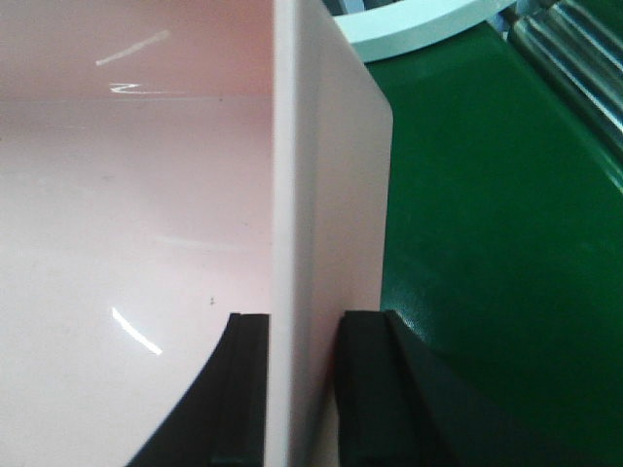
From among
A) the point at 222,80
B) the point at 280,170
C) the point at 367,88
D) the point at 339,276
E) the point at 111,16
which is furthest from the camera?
the point at 222,80

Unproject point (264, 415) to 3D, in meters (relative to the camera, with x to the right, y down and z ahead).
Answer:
(-0.007, 0.030, 0.074)

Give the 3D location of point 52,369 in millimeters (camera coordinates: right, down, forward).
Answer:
(-118, 69, 222)

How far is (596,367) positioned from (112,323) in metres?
0.27

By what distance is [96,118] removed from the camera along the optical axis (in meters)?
0.22

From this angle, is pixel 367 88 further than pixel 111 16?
No

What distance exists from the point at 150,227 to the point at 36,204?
5.9 cm

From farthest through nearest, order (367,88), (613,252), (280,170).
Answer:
(613,252)
(367,88)
(280,170)

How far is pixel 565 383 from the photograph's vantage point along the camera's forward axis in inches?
11.17

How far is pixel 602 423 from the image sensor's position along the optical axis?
27.2cm

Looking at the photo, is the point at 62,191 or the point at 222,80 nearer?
the point at 222,80

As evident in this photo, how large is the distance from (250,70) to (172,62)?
2.8 cm

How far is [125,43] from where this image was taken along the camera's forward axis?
0.557 ft

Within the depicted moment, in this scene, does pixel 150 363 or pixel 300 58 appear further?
pixel 150 363

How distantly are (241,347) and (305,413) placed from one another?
16 millimetres

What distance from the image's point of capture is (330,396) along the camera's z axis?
0.328ft

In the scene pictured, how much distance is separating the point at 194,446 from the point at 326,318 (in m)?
0.04

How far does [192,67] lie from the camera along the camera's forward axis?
179 millimetres

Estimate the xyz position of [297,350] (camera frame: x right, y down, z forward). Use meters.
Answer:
(-0.002, 0.022, 0.080)

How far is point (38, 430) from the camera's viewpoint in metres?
0.22

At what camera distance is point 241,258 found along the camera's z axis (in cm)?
21.0

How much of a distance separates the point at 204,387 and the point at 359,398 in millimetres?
26

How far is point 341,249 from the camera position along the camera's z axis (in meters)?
0.12
